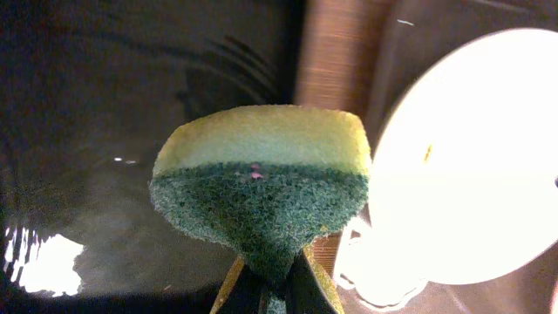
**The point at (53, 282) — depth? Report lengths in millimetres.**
197 millimetres, roughly.

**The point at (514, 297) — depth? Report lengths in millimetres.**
276 millimetres, roughly.

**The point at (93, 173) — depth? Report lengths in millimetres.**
179 millimetres, roughly.

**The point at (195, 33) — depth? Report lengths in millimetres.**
164 millimetres, roughly.

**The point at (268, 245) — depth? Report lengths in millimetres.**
73 millimetres, roughly.

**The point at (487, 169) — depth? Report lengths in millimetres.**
223 millimetres, roughly.

